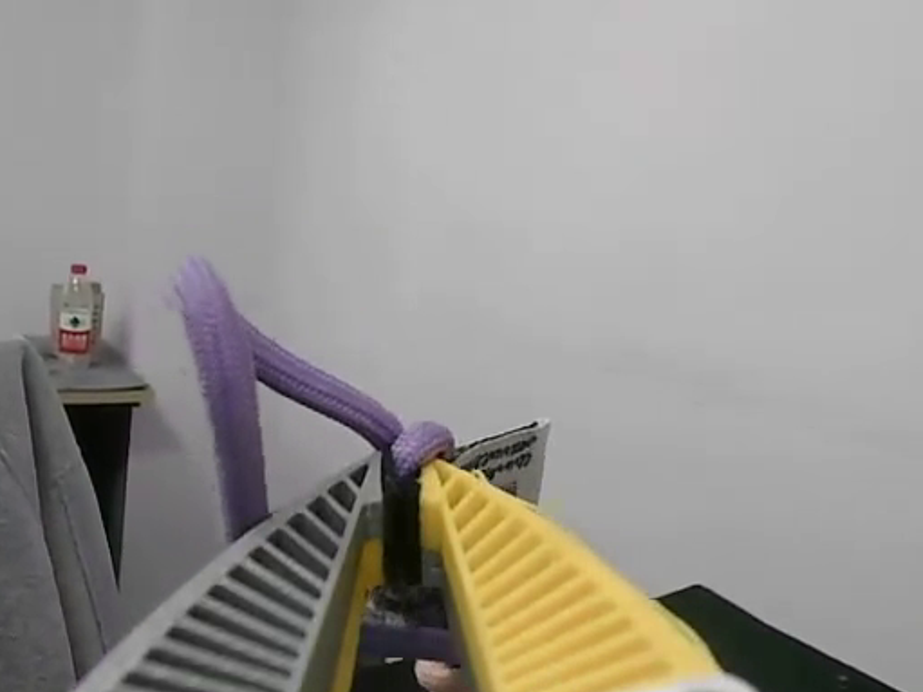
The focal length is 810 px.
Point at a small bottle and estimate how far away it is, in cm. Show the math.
Location: (76, 308)
Opposite edges: (74, 264), (74, 365)
Span in the image = 365 - 264 = 101 px
Real span ≈ 22.6 cm
Distance from the camera = focal length · real span / span in the image = 810 · 22.6 / 101 = 181.2 cm
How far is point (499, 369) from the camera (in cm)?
109.6
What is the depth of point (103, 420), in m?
1.80
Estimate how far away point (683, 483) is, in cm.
87.3
